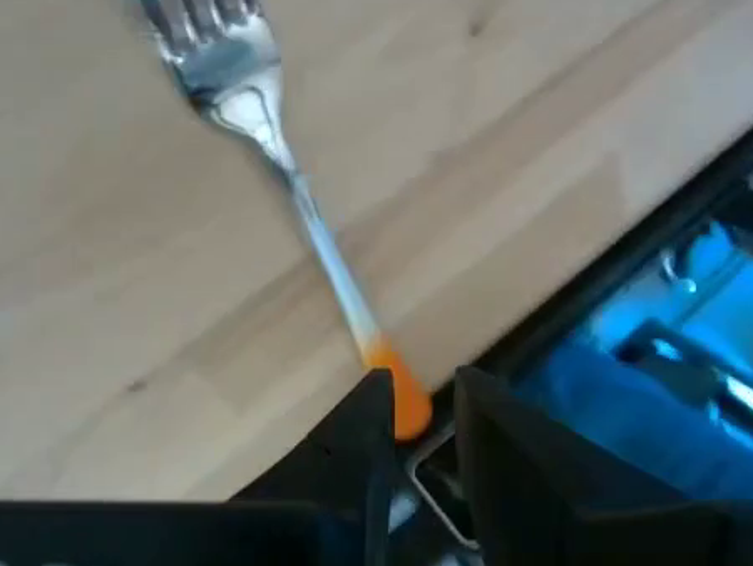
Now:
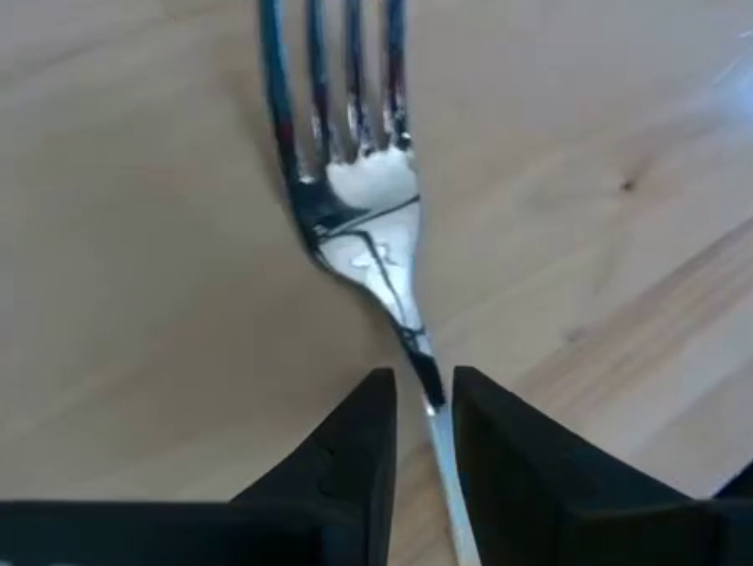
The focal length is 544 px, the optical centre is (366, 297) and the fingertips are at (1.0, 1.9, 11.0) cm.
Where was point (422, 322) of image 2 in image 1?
[296, 165]
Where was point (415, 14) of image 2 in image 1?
out of view
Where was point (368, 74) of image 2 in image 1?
out of view
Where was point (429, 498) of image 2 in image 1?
[322, 294]
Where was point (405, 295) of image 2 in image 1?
[280, 143]
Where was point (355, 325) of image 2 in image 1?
[241, 168]
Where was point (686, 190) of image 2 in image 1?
[530, 29]
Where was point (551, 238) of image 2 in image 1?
[408, 81]
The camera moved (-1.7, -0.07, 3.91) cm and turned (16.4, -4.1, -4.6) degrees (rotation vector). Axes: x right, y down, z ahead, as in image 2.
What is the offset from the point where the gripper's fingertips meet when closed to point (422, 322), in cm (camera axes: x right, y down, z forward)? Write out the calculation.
Same point in image 1: (296, 165)
Lens distortion: small
Without the rotation = (296, 165) rotated by (-16.4, 4.1, 4.6) degrees = (341, 320)
Shift in x = 341 - 422 = -81 px
Pixels from centre = 341 - 366 = -25 px
Depth = (focal length * move right - pixels from centre * move ahead) / shift = (544 * (-1.7) - (-25) * 3.91) / (-81) = (-924.8 - (-97.75)) / (-81) = -827.05 / (-81) = 10.2 cm
Right of the camera = (x - centre x) * depth / focal length = (422 - 366) * 10.2 / 544 = 1.0 cm
Down from the camera = (y - centre y) * depth / focal length = (322 - 297) * 10.2 / 544 = 0.5 cm
From the fingertips = (right, down, depth) - fingertips = (1.0, 0.5, 10.2) - (1.0, 1.9, 11.0) = (0.0, -1.4, -0.8) cm
Would closing now pinch that exact spot? maybe
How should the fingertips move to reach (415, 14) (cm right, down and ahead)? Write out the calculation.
Same point in image 1: out of view, so can't triangulate
Depth by eye ≈ 9.8 cm
Right of the camera = (x - centre x) * depth / focal length = (415 - 366) * 9.8 / 544 = 0.9 cm
Down from the camera = (y - centre y) * depth / focal length = (14 - 297) * 9.8 / 544 = -5.1 cm
From the fingertips = (right, down, depth) - fingertips = (0.9, -5.1, 9.8) - (1.0, 1.9, 11.0) = (-0.1, -7.0, -1.2) cm
Would closing now pinch that exact spot? no
